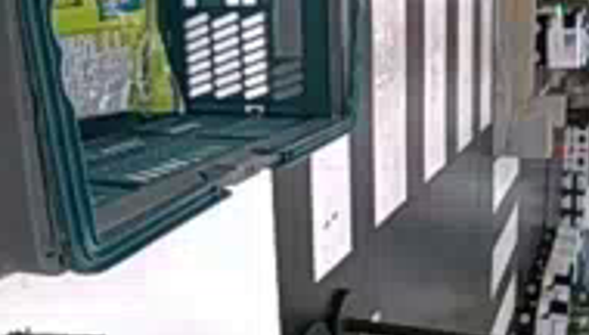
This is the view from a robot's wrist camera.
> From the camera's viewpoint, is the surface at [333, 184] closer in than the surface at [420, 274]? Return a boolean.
True
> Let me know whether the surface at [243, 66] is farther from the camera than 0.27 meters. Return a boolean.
True
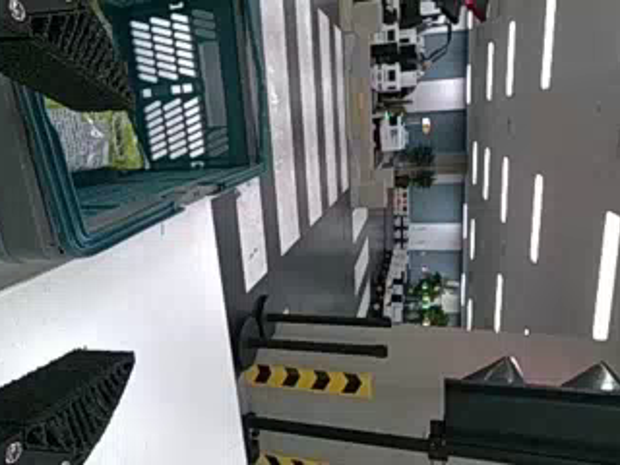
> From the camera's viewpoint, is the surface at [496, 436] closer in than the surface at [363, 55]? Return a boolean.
True
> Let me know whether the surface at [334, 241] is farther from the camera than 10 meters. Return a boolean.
False
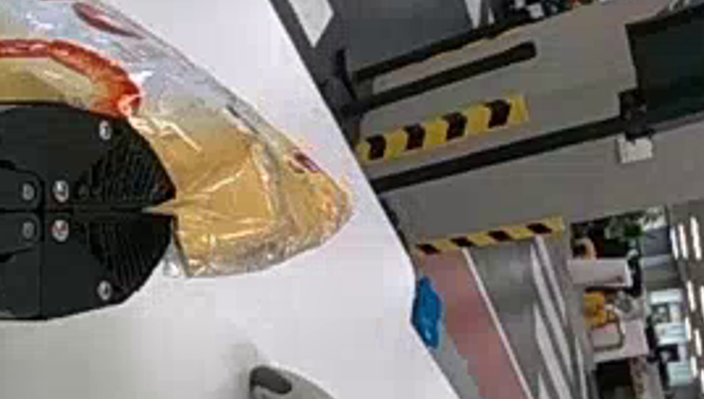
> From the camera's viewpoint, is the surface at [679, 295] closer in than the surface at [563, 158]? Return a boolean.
False
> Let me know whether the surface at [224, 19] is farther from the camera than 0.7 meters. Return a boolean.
False
